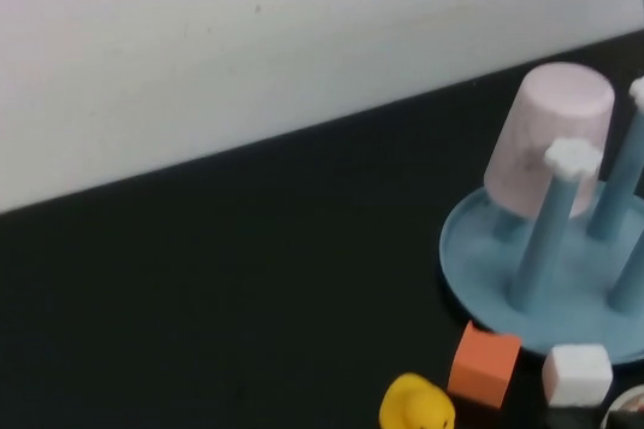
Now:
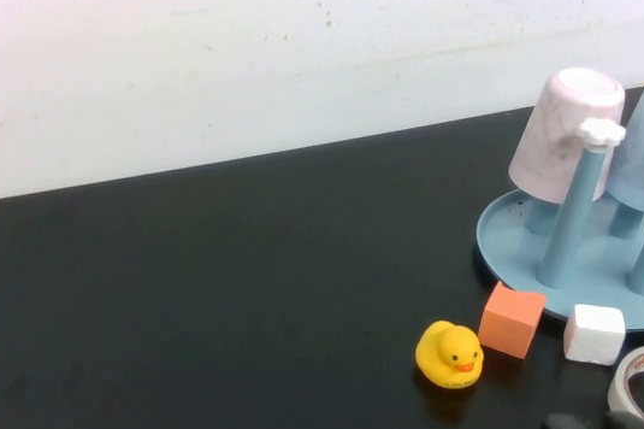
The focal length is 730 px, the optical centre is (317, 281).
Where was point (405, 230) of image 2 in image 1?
[362, 249]
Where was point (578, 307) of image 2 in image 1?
[557, 350]
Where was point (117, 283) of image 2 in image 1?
[36, 351]
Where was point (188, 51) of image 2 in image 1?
[96, 58]
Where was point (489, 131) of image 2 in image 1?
[451, 108]
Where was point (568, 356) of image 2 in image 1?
[551, 404]
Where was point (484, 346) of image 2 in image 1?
[455, 397]
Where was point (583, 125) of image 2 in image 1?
[552, 149]
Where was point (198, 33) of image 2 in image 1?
[104, 37]
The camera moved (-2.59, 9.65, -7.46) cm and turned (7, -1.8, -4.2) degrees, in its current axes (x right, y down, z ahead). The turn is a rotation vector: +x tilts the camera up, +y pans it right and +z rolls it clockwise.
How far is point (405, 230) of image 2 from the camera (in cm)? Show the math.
Same point in image 1: (362, 249)
Lens distortion: small
With the camera's turn undone = (362, 249) rotated by (-7, 1.8, 4.2) degrees = (384, 343)
Parallax in y = 343 - 230 = 113 px
Pixels from centre = 343 - 281 = 62 px
Depth = (focal length · move down - pixels from centre · move ahead) / parallax = (730 · 9.65 - 62 · (-7.46)) / 113 = (7044.5 - (-462.52)) / 113 = 7507.02 / 113 = 66.4 cm
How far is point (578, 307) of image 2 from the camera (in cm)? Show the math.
Same point in image 1: (557, 350)
Lens distortion: small
With the camera's turn undone = (557, 350) rotated by (-7, 1.8, 4.2) degrees = (579, 462)
Parallax in y = 462 - 307 = 155 px
Pixels from centre = 462 - 281 = 181 px
Depth = (focal length · move down - pixels from centre · move ahead) / parallax = (730 · 9.65 - 181 · (-7.46)) / 155 = (7044.5 - (-1350.26)) / 155 = 8394.76 / 155 = 54.2 cm
